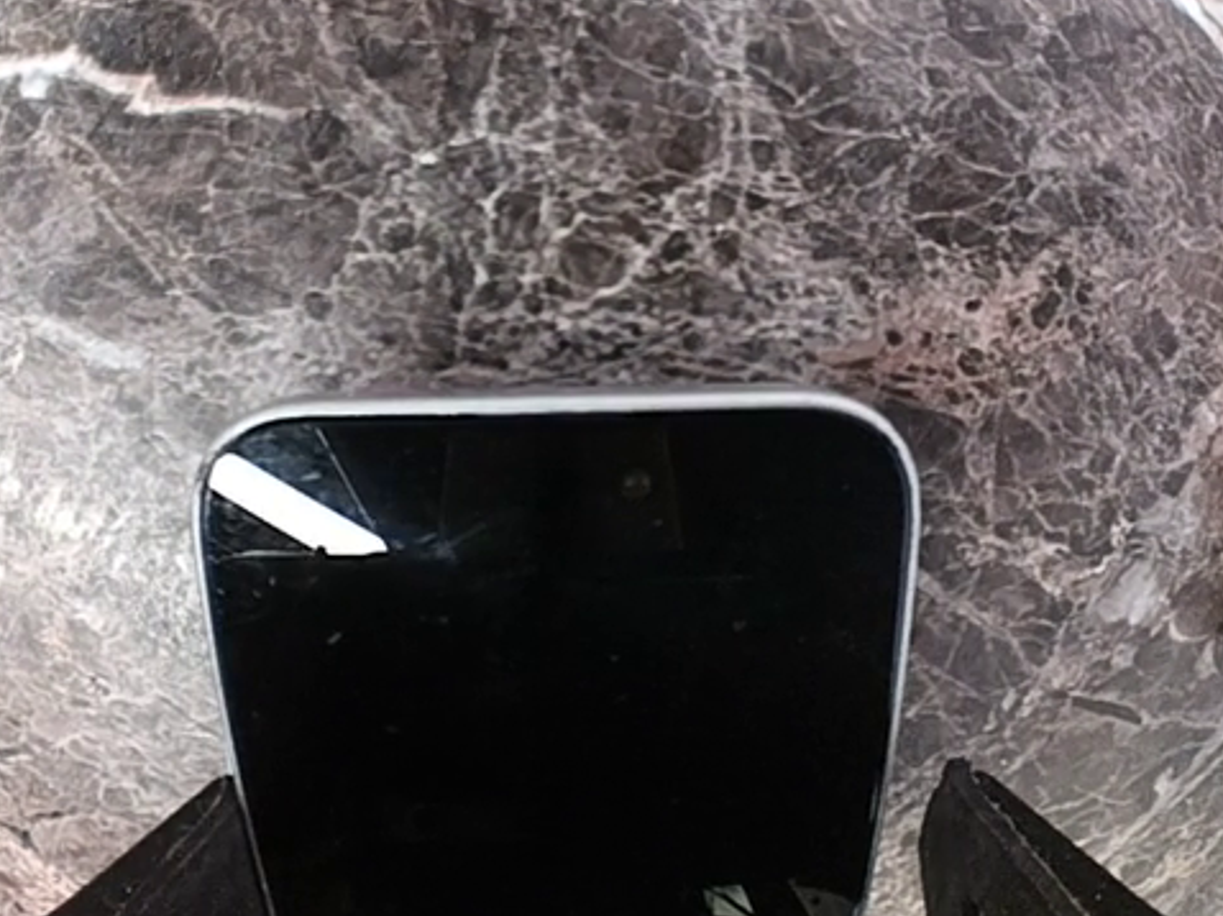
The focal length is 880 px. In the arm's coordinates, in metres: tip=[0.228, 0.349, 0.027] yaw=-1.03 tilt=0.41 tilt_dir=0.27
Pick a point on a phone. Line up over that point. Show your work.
Phone: pixel (556, 669)
Where the gripper would land: (601, 834)
Offset right in the picture ≈ -0.005 m
Offset up in the picture ≈ 0.024 m
Picture right, in the arm's axes = (cos(yaw), sin(yaw)) = (cos(-1.03), sin(-1.03)) = (0.515, -0.857)
Picture up, in the arm's axes = (-sin(yaw), cos(yaw)) = (0.857, 0.515)
Move = offset right × picture right + offset up × picture up = -0.005 × (0.515, -0.857) + 0.024 × (0.857, 0.515) = (0.018, 0.017) m
Target = tip + move = (0.228, 0.349) + (0.018, 0.017) = (0.246, 0.366) m
Length of the move = √(0.018² + 0.017²) = 0.025 m
Lined up before the move (within 0.02 m)? 0.025 ≥ 0.02, so no
